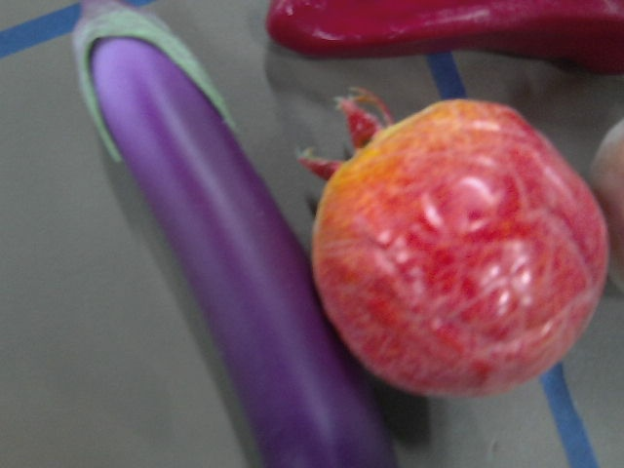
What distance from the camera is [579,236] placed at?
107mm

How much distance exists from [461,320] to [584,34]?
0.379ft

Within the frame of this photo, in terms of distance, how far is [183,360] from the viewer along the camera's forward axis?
168 millimetres

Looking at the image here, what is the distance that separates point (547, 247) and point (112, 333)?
0.148m

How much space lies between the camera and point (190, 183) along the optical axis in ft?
0.463

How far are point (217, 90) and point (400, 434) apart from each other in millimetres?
146

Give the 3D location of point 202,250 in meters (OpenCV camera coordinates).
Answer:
(-0.034, 0.004, 0.142)

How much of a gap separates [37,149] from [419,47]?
0.149 meters

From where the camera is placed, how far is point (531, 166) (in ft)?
0.353

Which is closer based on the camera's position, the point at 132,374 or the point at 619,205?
the point at 619,205

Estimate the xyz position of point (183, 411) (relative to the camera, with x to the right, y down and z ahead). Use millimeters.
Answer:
(-47, 65, 168)

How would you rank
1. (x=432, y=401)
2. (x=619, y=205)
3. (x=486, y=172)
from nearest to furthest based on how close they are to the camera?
(x=486, y=172)
(x=619, y=205)
(x=432, y=401)

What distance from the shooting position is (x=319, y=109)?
0.171 meters

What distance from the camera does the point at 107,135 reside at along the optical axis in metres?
0.151

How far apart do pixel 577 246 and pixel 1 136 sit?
0.648 feet

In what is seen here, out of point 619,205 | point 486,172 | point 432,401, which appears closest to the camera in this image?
point 486,172

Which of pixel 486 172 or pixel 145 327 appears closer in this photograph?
pixel 486 172

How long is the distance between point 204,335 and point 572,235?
0.125 m

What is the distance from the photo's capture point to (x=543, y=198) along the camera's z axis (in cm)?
10.5

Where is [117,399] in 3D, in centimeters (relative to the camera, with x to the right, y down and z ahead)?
(-7.2, 6.1, 16.8)

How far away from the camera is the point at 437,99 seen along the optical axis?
6.74 inches

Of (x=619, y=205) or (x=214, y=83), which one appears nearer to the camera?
(x=619, y=205)

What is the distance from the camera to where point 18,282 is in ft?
0.560
